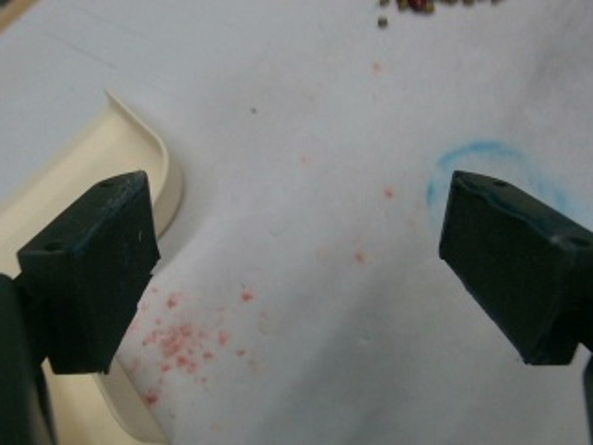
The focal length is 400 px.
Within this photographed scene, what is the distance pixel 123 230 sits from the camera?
8.7 cm

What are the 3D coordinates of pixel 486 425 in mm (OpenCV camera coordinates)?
(55, 59, 119)

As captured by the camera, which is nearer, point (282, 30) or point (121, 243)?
point (121, 243)

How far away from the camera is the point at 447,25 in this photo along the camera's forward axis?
19.6 centimetres

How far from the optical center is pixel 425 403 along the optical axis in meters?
0.125

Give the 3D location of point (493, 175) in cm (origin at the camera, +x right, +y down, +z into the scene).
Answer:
(7.4, -1.8, 15.4)

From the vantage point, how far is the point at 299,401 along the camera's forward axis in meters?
0.134

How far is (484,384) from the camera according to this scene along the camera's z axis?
124mm

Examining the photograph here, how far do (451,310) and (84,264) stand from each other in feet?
0.370

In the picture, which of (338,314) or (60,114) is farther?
(60,114)

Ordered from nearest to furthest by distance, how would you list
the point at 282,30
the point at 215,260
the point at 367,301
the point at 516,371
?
the point at 516,371 < the point at 367,301 < the point at 215,260 < the point at 282,30

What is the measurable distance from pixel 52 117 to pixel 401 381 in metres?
0.251

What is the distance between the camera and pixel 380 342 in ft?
0.448

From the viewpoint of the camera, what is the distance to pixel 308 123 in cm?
18.9

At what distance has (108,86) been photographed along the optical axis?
24.7 cm

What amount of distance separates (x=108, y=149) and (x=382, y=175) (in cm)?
14.8

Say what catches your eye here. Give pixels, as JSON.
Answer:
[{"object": "faint blue ring", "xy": [493, 171]}]

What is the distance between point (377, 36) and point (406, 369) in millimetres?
160
